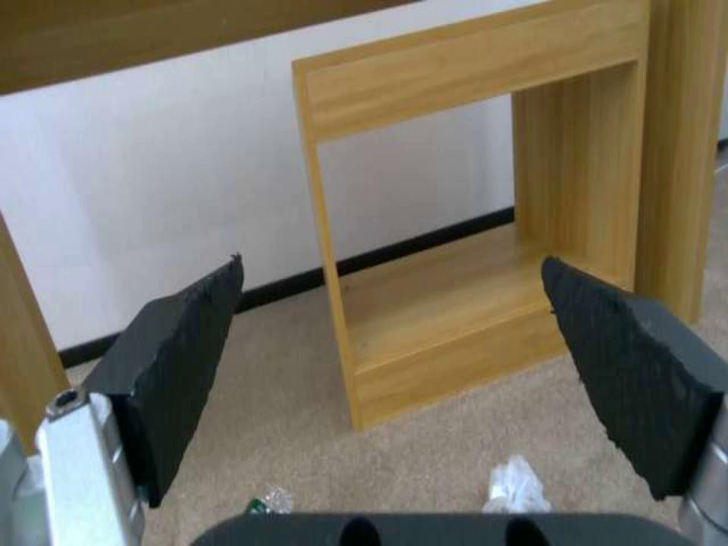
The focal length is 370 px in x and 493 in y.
For this image, determine the depth of the spot at pixel column 391, row 274. Use a full sentence.
The estimated depth of the spot at pixel column 391, row 274 from the camera is 94.3 cm.
The spot at pixel column 262, row 467 and the spot at pixel column 496, row 117: which of them is farther from the lens? Use a full sentence.
Of the spot at pixel column 262, row 467 and the spot at pixel column 496, row 117, the more distant from the viewpoint is the spot at pixel column 496, row 117.
i need the depth for the spot at pixel column 417, row 161
Use a full sentence.
The spot at pixel column 417, row 161 is at a depth of 119.4 cm.
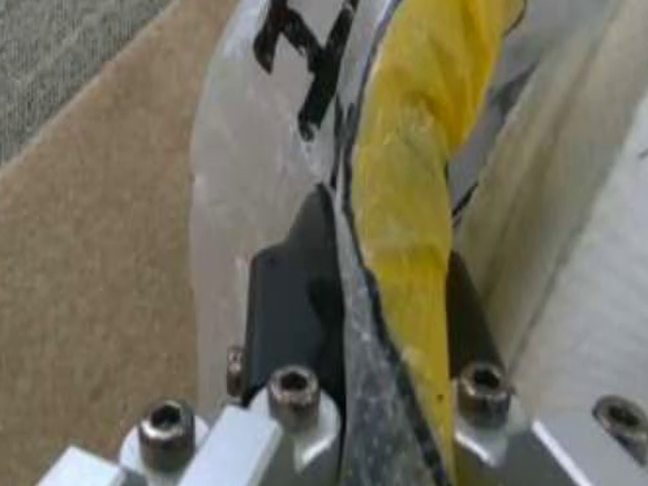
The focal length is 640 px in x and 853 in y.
For this image, determine the depth of the spot at pixel column 536, row 387. Use a full sentence.
The estimated depth of the spot at pixel column 536, row 387 from the camera is 14.8 cm.
The spot at pixel column 42, row 387 and the spot at pixel column 378, row 259: which of them is farther from the lens? Use a full sentence.
Of the spot at pixel column 42, row 387 and the spot at pixel column 378, row 259, the more distant from the viewpoint is the spot at pixel column 42, row 387.
i need the depth for the spot at pixel column 138, row 18
Use a full sentence.
The spot at pixel column 138, row 18 is at a depth of 54.8 cm.
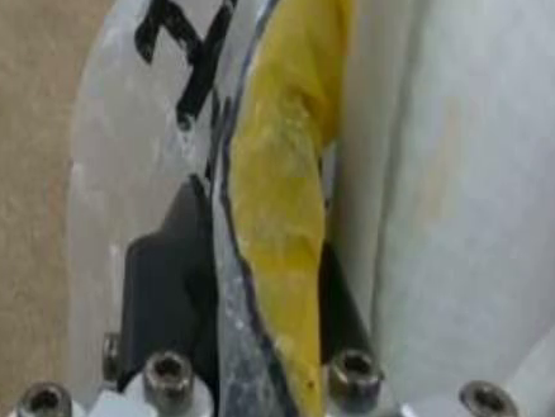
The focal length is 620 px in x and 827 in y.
For this image, determine the depth of the spot at pixel column 50, row 217. Use a full sentence.
The estimated depth of the spot at pixel column 50, row 217 from the camera is 52.8 cm.
The spot at pixel column 17, row 358 and the spot at pixel column 10, row 155: which of them is farther from the lens? Use a full sentence.
Of the spot at pixel column 17, row 358 and the spot at pixel column 10, row 155, the more distant from the viewpoint is the spot at pixel column 10, row 155.
i need the depth for the spot at pixel column 70, row 39
Use a full sentence.
The spot at pixel column 70, row 39 is at a depth of 64.0 cm.
